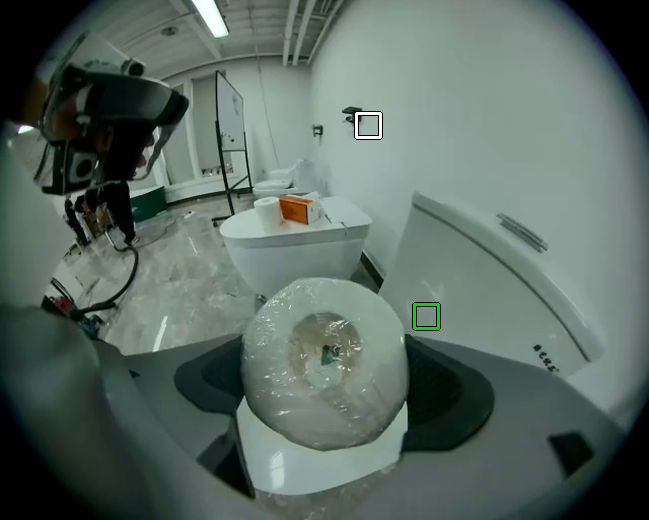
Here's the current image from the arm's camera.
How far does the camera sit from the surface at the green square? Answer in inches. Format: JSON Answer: {"answer_in": 9.7}
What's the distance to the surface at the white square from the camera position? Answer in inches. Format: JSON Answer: {"answer_in": 32.4}
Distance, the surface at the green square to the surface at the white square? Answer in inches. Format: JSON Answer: {"answer_in": 46.3}
